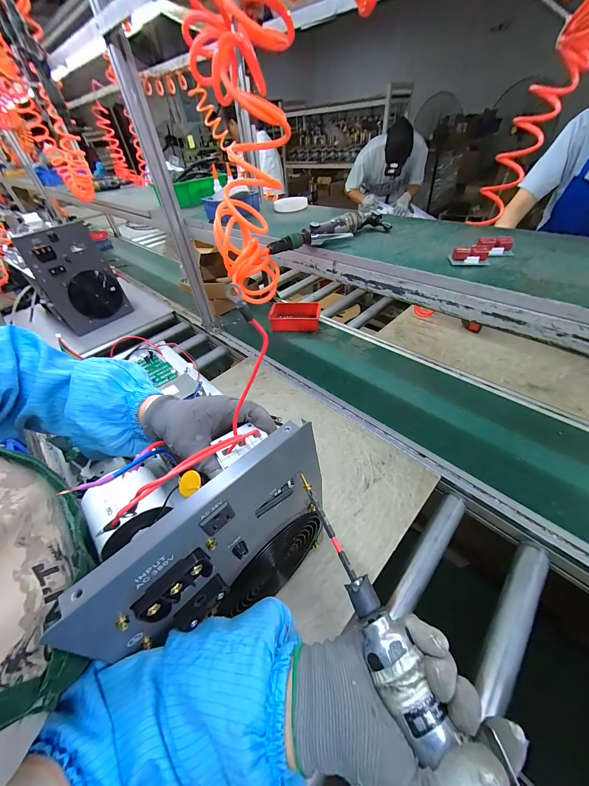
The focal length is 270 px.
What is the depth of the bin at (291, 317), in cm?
108.8
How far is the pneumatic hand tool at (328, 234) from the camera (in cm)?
56.5
